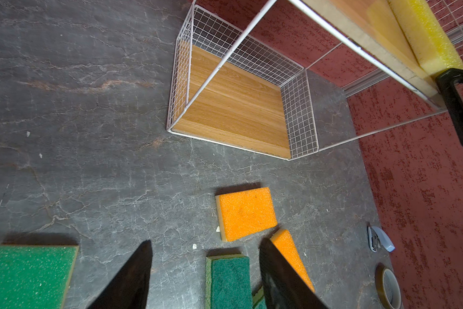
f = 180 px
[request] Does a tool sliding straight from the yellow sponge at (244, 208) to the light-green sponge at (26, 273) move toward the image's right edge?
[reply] no
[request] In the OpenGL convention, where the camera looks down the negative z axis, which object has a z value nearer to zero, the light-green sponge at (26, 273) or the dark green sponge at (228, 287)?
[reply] the light-green sponge
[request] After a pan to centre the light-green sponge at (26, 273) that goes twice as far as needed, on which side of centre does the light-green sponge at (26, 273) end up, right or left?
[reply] right
